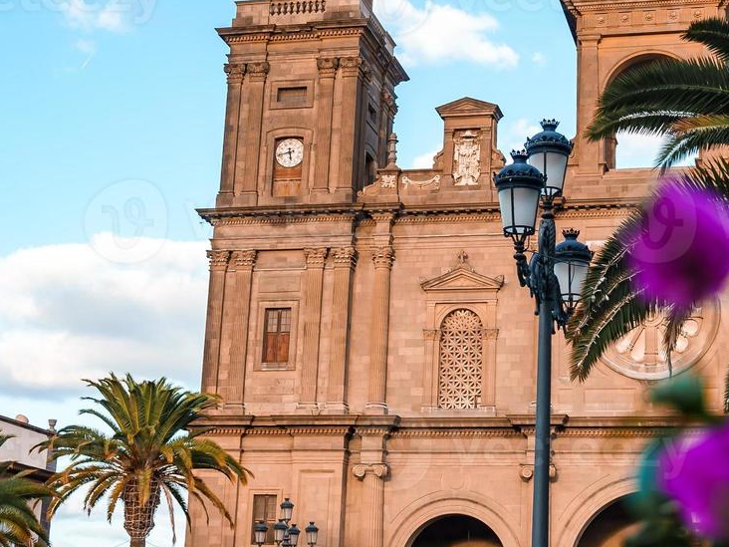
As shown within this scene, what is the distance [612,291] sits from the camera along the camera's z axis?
15.4 meters

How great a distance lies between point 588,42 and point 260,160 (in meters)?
9.10

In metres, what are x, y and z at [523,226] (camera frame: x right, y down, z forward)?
(1.42, -0.42, 12.33)

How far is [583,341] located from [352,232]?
20.2m

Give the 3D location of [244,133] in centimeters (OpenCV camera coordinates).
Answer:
(-318, -373, 3715)

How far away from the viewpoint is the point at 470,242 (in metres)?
35.2

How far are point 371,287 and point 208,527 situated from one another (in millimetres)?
7185

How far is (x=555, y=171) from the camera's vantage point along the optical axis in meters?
12.6

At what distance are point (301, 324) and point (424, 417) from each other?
403 cm

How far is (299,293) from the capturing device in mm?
35641

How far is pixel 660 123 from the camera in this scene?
1467 centimetres

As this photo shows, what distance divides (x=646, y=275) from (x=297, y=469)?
3196 centimetres

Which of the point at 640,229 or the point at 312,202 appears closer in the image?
the point at 640,229

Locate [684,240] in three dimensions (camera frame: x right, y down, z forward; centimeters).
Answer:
(63, -6, 270)

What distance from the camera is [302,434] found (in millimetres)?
34399

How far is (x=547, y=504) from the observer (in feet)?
36.9

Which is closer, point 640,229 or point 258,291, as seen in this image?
point 640,229

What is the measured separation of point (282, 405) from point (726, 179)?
74.4ft

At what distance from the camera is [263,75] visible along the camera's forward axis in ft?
123

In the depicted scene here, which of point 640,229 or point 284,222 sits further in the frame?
point 284,222

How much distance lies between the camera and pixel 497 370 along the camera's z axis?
34.0 meters
